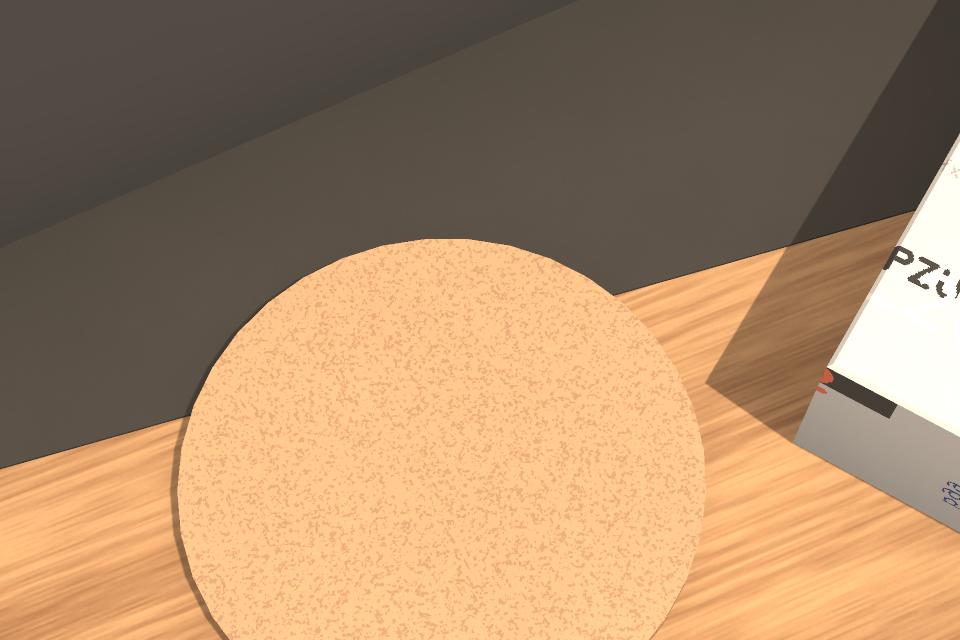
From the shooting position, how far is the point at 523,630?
291 mm

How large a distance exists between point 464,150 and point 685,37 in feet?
0.192

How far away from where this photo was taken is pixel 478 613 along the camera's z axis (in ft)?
0.960

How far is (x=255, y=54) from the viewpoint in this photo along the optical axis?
319 mm

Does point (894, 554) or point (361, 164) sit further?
point (361, 164)

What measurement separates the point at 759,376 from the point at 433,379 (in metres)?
0.067

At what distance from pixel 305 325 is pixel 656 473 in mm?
78

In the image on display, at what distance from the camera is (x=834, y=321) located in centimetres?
32.3

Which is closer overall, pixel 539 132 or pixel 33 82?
pixel 33 82

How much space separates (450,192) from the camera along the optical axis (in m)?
0.337

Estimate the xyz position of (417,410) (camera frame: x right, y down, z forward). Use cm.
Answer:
(-1.3, 1.8, 31.1)

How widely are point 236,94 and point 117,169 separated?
0.030 meters

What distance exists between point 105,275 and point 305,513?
0.234 feet

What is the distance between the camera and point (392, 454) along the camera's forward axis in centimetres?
30.7

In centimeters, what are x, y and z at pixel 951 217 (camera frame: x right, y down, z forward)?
(8.8, -1.9, 28.9)

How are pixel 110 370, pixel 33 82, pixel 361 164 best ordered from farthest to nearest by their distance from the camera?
pixel 361 164 > pixel 110 370 > pixel 33 82

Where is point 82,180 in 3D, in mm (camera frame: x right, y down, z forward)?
(-84, -29, 327)

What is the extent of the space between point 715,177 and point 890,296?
0.066m

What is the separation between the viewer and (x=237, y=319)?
0.325m

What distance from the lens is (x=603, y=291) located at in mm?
322

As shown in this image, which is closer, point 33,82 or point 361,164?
point 33,82

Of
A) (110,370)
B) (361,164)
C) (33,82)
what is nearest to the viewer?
(33,82)

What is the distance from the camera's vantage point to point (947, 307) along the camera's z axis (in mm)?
281
